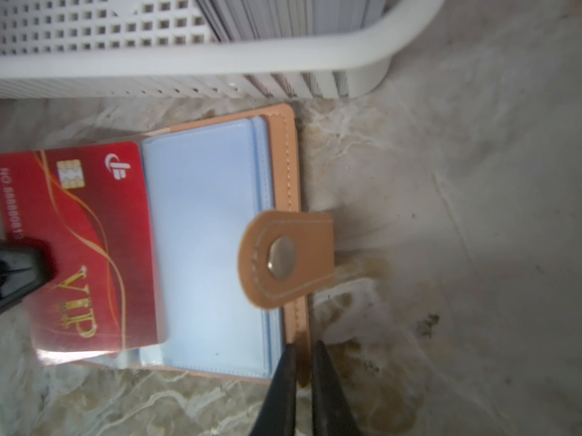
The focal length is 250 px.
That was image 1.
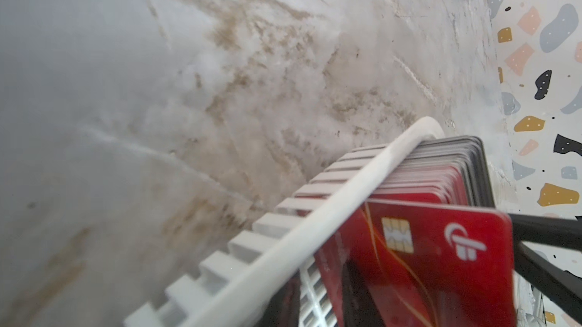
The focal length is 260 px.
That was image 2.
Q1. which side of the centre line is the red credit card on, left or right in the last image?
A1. right

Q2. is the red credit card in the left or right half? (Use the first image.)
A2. left

